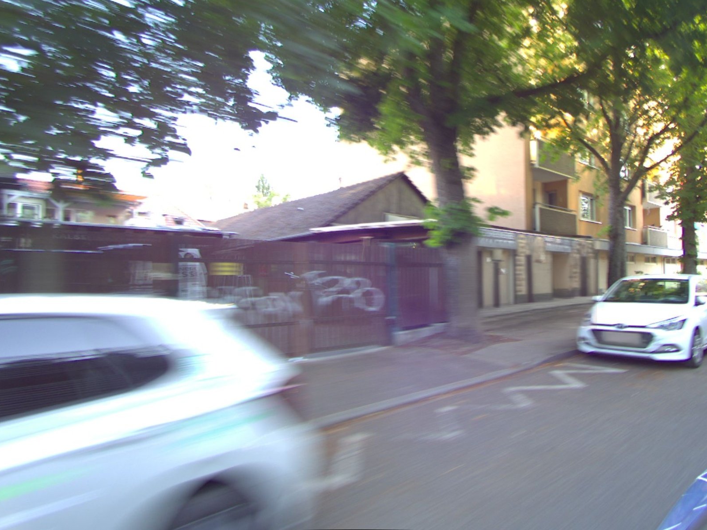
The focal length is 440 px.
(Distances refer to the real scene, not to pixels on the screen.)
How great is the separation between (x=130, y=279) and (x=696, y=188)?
933 inches

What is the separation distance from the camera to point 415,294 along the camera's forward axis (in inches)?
366

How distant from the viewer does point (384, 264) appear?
28.7ft

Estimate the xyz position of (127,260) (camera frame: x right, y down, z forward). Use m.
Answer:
(-2.98, -0.06, 5.81)

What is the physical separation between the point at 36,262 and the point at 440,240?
696 cm

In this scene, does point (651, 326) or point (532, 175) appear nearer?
point (651, 326)

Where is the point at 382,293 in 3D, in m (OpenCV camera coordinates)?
(0.57, 0.54, 8.77)

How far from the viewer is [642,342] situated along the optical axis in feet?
22.7

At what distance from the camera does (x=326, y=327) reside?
784 centimetres

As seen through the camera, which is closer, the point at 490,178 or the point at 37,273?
the point at 37,273

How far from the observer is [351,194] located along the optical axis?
17407 mm

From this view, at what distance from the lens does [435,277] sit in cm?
976

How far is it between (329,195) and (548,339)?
12.3 meters

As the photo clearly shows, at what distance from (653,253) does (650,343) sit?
25.4 meters

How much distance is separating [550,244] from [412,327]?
6257mm

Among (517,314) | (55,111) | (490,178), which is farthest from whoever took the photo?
(490,178)

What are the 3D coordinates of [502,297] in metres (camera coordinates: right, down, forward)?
(3.88, 0.82, 11.38)

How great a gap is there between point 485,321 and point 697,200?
17.5 meters

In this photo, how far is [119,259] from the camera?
5.79 meters

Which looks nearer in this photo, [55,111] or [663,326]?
[55,111]

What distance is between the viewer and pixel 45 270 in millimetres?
5286

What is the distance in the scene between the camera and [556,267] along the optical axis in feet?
43.5

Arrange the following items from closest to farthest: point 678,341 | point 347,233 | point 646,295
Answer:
point 678,341 < point 646,295 < point 347,233
